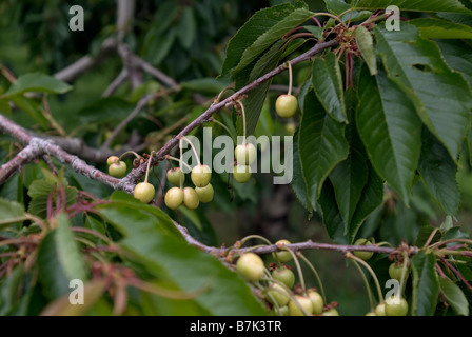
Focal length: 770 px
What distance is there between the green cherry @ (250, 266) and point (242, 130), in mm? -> About 139 mm.
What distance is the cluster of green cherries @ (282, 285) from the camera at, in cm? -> About 43.4 cm.
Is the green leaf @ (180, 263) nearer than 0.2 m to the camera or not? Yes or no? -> No.
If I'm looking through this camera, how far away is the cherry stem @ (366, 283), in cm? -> About 46.3 cm.
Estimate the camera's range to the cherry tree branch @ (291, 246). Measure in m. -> About 0.463 m.
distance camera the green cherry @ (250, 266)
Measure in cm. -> About 42.5 cm.
